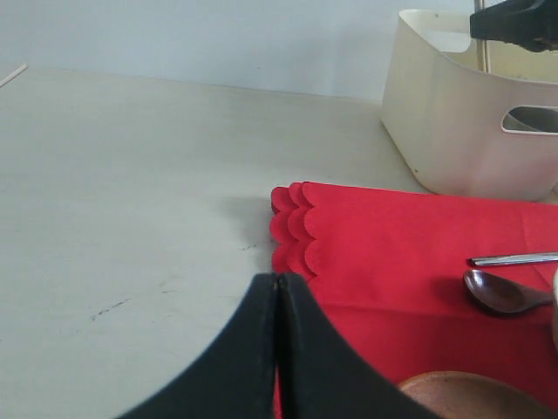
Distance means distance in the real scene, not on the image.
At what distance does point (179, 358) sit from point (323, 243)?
148 millimetres

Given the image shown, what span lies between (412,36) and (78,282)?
16.68 inches

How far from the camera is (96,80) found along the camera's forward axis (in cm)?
64.4

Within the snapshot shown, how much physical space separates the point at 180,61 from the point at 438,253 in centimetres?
46.8

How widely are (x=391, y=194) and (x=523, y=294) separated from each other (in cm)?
13.9

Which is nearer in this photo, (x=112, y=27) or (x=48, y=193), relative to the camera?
(x=48, y=193)

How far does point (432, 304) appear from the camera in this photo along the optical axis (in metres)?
0.342

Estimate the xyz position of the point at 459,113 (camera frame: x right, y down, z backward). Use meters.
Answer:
(0.175, -0.074, -0.417)

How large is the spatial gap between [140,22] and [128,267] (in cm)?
41.3

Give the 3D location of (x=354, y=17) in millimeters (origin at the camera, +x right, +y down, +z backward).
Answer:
(109, -244, -610)

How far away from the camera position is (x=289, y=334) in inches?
3.42

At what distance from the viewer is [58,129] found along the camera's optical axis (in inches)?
20.46

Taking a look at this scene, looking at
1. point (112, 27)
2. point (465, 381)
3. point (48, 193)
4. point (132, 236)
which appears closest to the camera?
point (465, 381)

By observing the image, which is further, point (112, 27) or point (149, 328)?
point (112, 27)

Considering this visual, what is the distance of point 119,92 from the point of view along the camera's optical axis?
621 mm

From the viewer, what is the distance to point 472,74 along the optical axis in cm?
39.0

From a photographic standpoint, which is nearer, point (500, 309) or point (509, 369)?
point (509, 369)

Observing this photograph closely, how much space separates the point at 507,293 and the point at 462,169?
5.56 inches

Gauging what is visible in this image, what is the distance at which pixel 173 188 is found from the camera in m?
0.446

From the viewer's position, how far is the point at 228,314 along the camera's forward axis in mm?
323

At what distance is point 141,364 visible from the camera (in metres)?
0.285

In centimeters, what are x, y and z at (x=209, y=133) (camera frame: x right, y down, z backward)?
(-8.6, -7.2, -54.6)

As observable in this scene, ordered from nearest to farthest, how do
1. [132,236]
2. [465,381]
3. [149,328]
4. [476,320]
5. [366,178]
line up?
[465,381] → [149,328] → [476,320] → [132,236] → [366,178]
